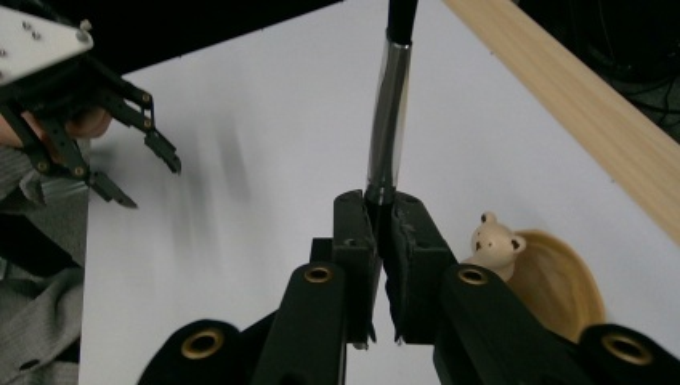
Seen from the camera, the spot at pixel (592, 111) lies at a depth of 38.7 centimeters.
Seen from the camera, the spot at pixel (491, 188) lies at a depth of 32.9 centimeters.
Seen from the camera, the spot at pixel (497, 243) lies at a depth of 19.7 centimeters.
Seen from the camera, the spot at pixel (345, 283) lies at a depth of 7.0 centimeters.
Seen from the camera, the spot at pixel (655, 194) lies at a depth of 33.1 centimeters.
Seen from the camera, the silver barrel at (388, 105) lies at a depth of 8.4 centimeters.
